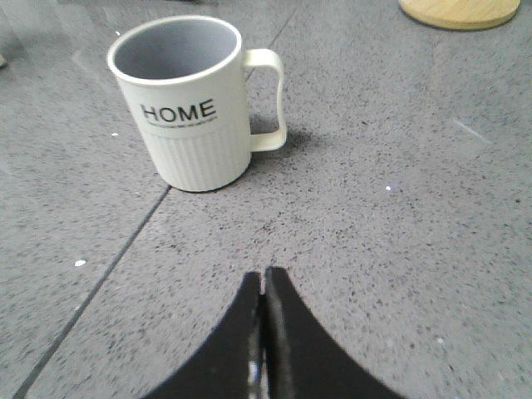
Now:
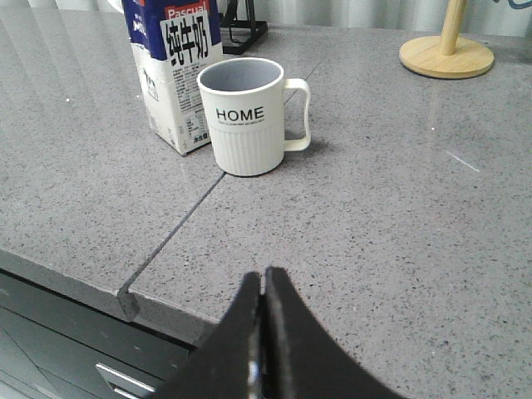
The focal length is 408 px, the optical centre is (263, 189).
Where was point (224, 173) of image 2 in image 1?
[169, 187]
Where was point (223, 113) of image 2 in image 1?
[152, 111]
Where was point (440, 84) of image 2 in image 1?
[453, 38]
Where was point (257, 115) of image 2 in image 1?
[205, 113]
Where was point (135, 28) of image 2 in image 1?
out of view
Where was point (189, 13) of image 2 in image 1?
out of view
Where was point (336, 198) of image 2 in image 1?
[325, 224]
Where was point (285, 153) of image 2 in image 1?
[253, 154]
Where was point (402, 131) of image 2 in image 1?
[410, 112]
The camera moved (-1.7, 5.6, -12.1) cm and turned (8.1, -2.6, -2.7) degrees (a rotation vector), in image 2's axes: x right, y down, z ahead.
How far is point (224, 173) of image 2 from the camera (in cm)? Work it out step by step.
Same point in image 1: (169, 187)
Lens distortion: small
With the camera's turn undone = (169, 187) rotated by (-8.1, 2.6, 2.7) degrees = (186, 241)
Parallax in y = 241 - 173 = 68 px
Pixels from centre = 241 - 189 = 52 px
Depth = (focal length · move down - pixels from centre · move ahead) / parallax = (408 · 5.6 - 52 · (-12.1)) / 68 = (2284.8 - (-629.2)) / 68 = 2914 / 68 = 42.9 cm
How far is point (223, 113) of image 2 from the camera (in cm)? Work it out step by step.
Same point in image 1: (152, 111)
Lens distortion: small
With the camera's turn undone = (152, 111) rotated by (-8.1, 2.6, 2.7) degrees = (176, 166)
Parallax in y = 166 - 113 = 53 px
Pixels from centre = 166 - 189 = -23 px
Depth = (focal length · move down - pixels from centre · move ahead) / parallax = (408 · 5.6 - (-23) · (-12.1)) / 53 = (2284.8 - 278.3) / 53 = 2006.5 / 53 = 37.9 cm
